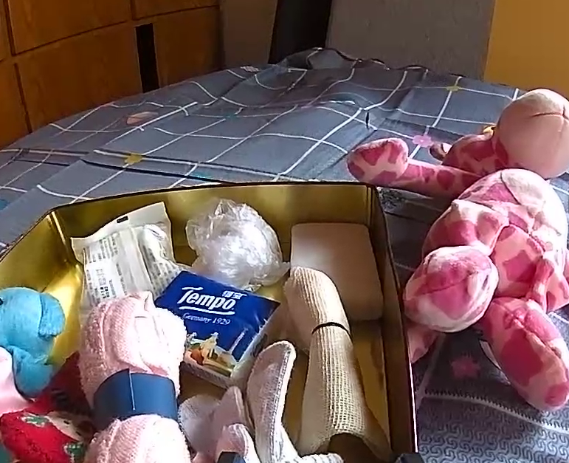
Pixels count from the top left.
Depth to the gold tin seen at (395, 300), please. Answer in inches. Estimated at 8.8 in.
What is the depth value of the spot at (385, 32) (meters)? It's 0.954 m away.
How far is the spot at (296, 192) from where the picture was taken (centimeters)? 34.0 cm from the camera.
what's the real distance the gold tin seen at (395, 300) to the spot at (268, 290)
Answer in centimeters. Just about 9.1 cm.
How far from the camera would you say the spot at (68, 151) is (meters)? 0.643 m, roughly.
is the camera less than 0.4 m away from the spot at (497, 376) yes
